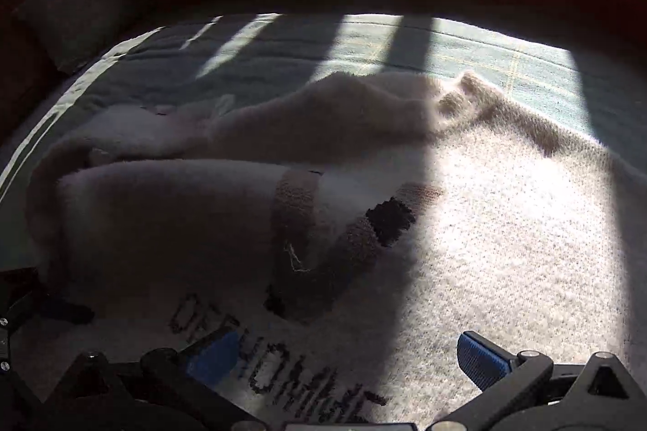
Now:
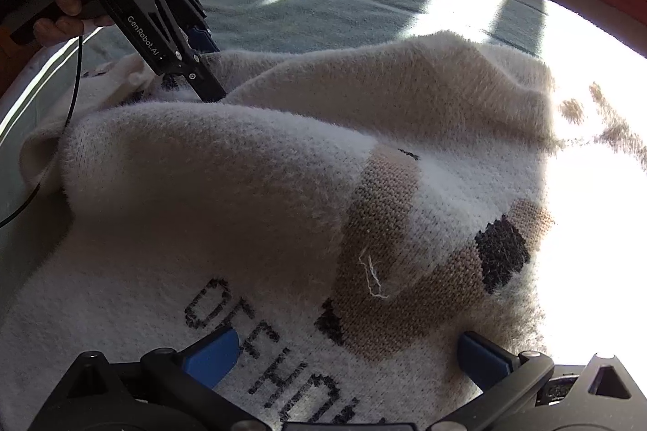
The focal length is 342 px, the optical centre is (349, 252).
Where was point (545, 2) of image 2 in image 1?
[434, 21]
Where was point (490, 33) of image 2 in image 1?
[381, 62]
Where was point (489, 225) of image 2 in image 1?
[378, 205]
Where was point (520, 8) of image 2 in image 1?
[410, 32]
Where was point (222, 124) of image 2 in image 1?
[175, 175]
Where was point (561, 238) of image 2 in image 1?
[445, 203]
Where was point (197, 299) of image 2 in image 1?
[177, 312]
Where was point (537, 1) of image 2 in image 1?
[427, 22]
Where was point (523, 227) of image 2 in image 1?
[408, 202]
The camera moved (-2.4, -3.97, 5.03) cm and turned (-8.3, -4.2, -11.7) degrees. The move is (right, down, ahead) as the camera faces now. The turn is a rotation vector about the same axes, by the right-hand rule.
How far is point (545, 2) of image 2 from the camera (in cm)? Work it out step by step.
In image 1: (434, 21)
Lens distortion: too large to triangulate
Depth ≈ 26.5 cm
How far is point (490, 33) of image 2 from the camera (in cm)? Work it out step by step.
In image 1: (381, 62)
Lens distortion: too large to triangulate
Depth ≈ 24.6 cm
